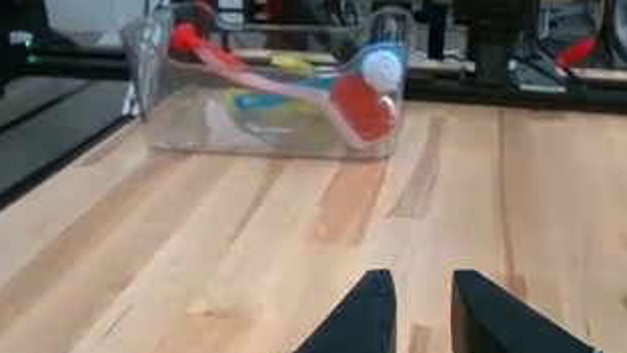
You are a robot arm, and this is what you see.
Prompt: What is the distance between the camera and pixel (43,349) (inches)? No need to be exact.
Response: 14 inches

Prompt: Estimate the real-world distance between pixel (177,65) and pixel (503,147). In inches, please. No need to be exact.
Response: 12 inches

Prompt: Is it the case that pixel (121,281) is closer to the camera than pixel (177,65)? Answer yes or no.
Response: Yes

Prompt: How far away from the viewer does pixel (143,71) sit (inches)? No need to be exact.
Response: 23 inches

Prompt: What's the camera's distance to pixel (503,147) (inches)? No need to be exact.
Response: 24 inches

Prompt: Give me the depth of pixel (181,27). In inches, please. No need to be exact.
Response: 23 inches

Prompt: Let me know the depth of pixel (315,319). In inches, please. No need to be exact.
Response: 15 inches

